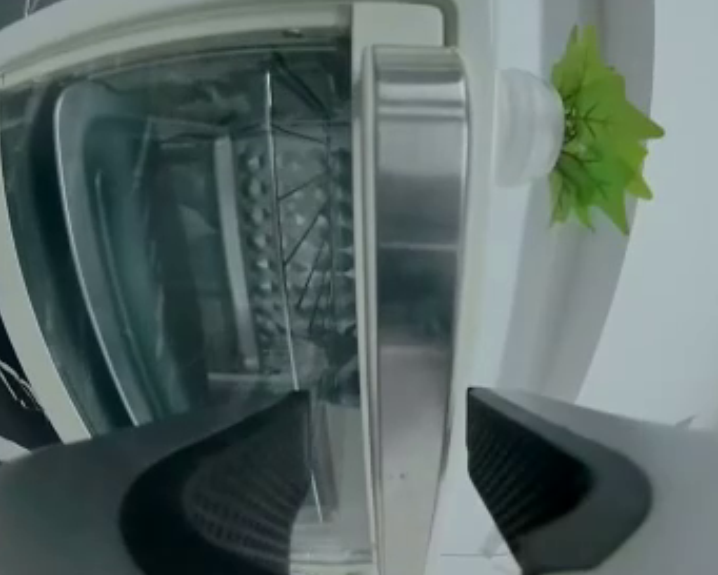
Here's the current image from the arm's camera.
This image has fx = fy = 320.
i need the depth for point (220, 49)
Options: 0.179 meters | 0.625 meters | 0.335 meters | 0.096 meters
0.096 meters
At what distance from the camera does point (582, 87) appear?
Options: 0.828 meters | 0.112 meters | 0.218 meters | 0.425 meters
0.112 meters
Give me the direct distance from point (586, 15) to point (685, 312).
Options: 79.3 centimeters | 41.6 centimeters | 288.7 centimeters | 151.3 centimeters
79.3 centimeters
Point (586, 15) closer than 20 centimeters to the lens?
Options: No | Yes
No
